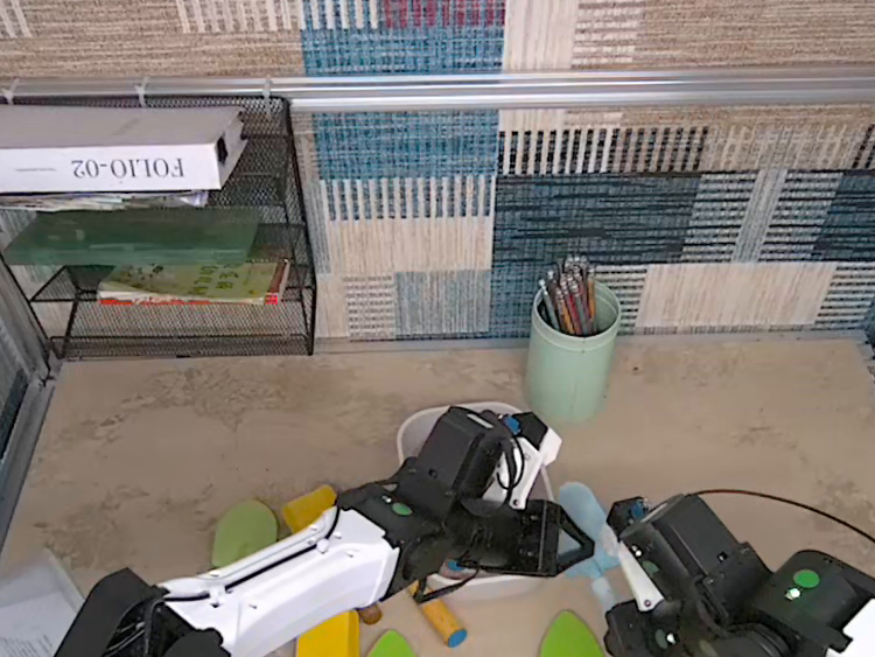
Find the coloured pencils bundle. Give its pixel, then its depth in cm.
(568, 288), 104.7 cm
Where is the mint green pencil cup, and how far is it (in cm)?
(567, 370), 108.0 cm
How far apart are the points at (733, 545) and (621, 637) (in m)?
0.138
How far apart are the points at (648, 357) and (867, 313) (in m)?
0.326
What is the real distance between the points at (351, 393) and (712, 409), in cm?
47.8
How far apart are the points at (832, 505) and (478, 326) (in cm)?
51.5
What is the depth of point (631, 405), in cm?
115.8
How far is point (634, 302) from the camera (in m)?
1.234
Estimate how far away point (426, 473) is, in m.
0.702
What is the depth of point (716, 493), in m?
0.738
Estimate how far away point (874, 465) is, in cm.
110.8
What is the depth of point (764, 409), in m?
1.159
